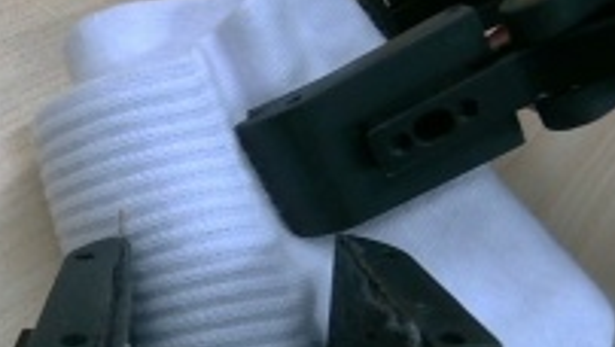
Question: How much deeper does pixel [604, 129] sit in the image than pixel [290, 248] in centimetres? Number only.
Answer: 17.4

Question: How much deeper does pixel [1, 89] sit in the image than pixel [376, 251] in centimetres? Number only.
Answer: 3.7

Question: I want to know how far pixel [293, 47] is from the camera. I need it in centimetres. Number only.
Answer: 12.4

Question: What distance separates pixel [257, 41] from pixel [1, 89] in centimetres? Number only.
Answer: 5.6

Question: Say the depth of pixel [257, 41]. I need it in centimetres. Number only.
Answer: 12.1

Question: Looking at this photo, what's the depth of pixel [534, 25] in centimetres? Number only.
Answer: 11.0

